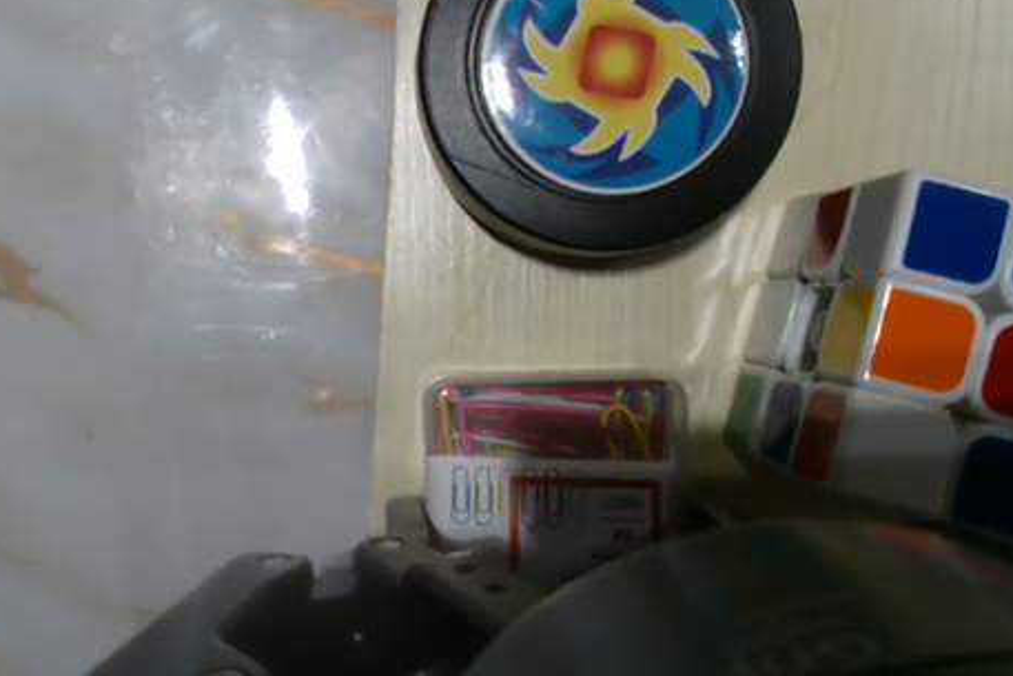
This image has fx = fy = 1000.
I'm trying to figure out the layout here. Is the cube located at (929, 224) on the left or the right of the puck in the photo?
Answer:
Right.
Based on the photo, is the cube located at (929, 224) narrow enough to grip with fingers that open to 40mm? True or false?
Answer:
True.
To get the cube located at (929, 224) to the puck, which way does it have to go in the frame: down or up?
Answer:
Up.
